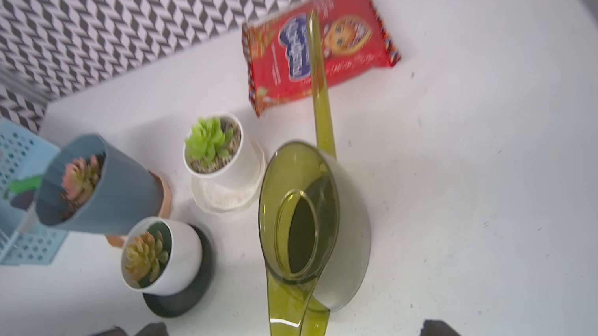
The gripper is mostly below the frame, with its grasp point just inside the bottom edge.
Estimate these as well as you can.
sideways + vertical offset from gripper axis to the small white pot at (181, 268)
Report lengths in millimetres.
You'd move 125 millimetres left and 173 millimetres down.
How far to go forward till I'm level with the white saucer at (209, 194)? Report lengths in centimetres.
About 29.3 centimetres.
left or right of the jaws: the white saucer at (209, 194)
left
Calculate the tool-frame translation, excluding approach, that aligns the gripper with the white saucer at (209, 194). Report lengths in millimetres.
Go 99 millimetres left and 117 millimetres down.
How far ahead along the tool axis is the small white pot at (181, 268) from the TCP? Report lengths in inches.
I'd say 8.0 inches.
